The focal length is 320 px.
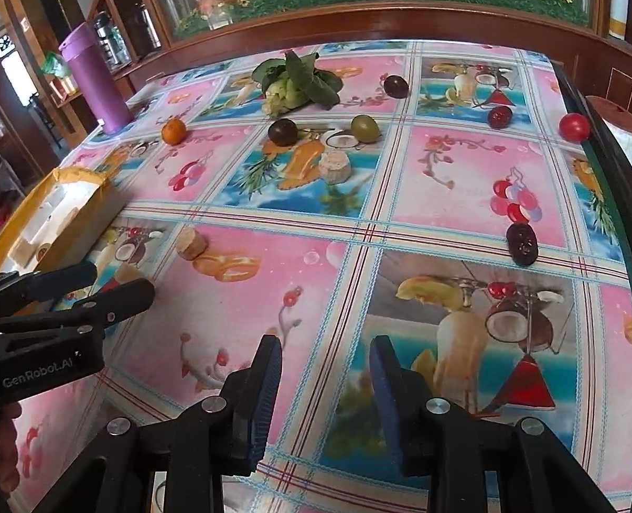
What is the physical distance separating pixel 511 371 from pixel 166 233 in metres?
0.261

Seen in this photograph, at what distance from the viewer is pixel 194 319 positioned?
0.627ft

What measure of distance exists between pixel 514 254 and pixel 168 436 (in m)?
0.188

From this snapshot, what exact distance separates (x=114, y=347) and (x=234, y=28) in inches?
51.94

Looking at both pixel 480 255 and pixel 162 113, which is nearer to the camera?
pixel 480 255

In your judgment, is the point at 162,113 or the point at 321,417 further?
the point at 162,113

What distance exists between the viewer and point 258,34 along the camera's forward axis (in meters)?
1.054

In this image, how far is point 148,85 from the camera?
1.890 ft

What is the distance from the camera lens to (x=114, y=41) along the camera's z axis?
1.237m

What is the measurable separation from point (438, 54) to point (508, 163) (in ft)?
0.683

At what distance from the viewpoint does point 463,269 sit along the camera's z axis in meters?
0.173

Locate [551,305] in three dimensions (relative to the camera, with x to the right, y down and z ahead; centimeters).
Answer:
(13.3, 2.7, 14.5)

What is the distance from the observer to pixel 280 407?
14.8 centimetres

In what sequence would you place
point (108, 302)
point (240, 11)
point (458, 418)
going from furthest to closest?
point (240, 11) → point (108, 302) → point (458, 418)

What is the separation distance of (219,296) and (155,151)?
26.8 cm

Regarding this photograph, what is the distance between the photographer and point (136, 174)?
13.16 inches

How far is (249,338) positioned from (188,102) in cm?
43.2

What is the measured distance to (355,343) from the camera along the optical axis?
0.530 feet

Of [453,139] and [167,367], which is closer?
[167,367]

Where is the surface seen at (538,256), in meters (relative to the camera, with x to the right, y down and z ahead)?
(0.137, 0.000, 0.165)

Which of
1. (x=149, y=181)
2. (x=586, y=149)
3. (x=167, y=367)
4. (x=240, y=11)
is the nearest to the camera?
(x=167, y=367)

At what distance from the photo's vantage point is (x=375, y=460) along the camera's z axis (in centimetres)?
12.3

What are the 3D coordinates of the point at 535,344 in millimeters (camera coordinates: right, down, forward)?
(115, 46, 136)
